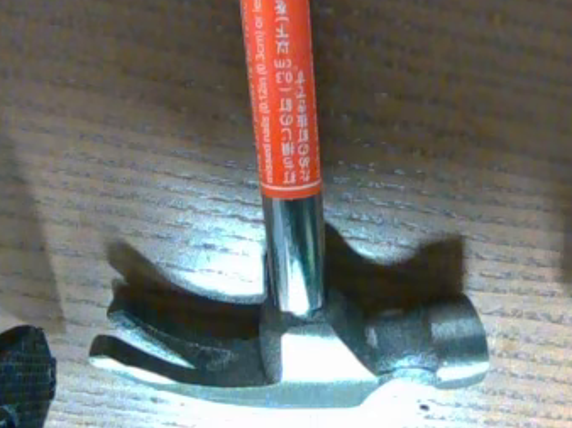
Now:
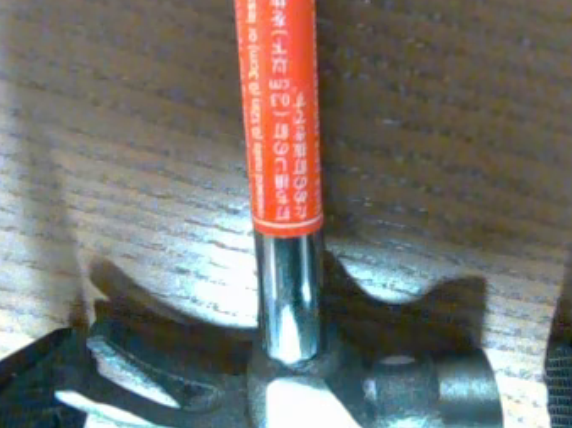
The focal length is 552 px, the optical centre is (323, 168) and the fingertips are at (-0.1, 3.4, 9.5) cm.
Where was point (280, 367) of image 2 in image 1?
[292, 318]
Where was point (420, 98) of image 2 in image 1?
[411, 74]
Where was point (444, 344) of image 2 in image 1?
[431, 292]
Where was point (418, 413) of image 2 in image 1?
[414, 352]
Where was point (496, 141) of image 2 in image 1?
[478, 106]
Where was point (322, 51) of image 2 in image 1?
[319, 35]
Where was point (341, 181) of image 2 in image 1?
[344, 150]
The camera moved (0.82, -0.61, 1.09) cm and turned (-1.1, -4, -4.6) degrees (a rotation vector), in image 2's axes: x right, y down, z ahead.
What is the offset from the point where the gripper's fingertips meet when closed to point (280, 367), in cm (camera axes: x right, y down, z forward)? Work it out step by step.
Same point in image 1: (292, 318)
Lens distortion: small
Without the rotation = (292, 318) rotated by (1.1, 4, 4.6) degrees = (319, 305)
Disparity in y = 305 − 367 = -62 px
Pixels from centre = 305 − 168 = 137 px
Depth = (focal length × move down − pixels from centre × move ahead) / disparity = (552 × (-0.61) − 137 × 1.09) / (-62) = (-336.72 − 149.33) / (-62) = -486.05 / (-62) = 7.8 cm
Right of the camera = (x − centre x) × depth / focal length = (280 − 323) × 7.8 / 552 = -0.6 cm
Down from the camera = (y − centre y) × depth / focal length = (367 − 168) × 7.8 / 552 = 2.8 cm
From the fingertips = (right, down, depth) − fingertips = (-0.6, 2.8, 7.8) − (-0.1, 3.4, 9.5) = (-0.5, -0.6, -1.7) cm
Between the fingers? maybe
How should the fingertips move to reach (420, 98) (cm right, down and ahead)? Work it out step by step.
Same point in image 1: (411, 74)
Lens distortion: small
Without the rotation = (411, 74) rotated by (1.1, 4, 4.6) degrees = (459, 71)
Disparity in x = 459 − 420 = 39 px
Pixels from centre = 459 − 323 = 136 px
Depth = (focal length × move right − pixels from centre × move ahead) / disparity = (552 × 0.82 − 136 × 1.09) / 39 = (452.64 − 148.24) / 39 = 304.4 / 39 = 7.8 cm
Right of the camera = (x − centre x) × depth / focal length = (420 − 323) × 7.8 / 552 = 1.4 cm
Down from the camera = (y − centre y) × depth / focal length = (98 − 168) × 7.8 / 552 = -1.0 cm
From the fingertips = (right, down, depth) − fingertips = (1.4, -1.0, 7.8) − (-0.1, 3.4, 9.5) = (1.5, -4.4, -1.7) cm
Between the fingers? no
